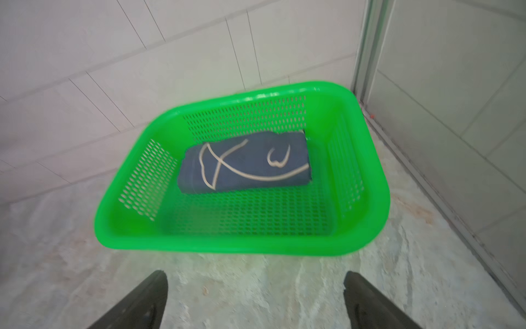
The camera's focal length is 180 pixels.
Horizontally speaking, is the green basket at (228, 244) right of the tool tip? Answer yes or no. no
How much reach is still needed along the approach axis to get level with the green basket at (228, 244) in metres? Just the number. 0.084
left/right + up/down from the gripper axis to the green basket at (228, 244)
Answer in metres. left 0.032, down 0.069
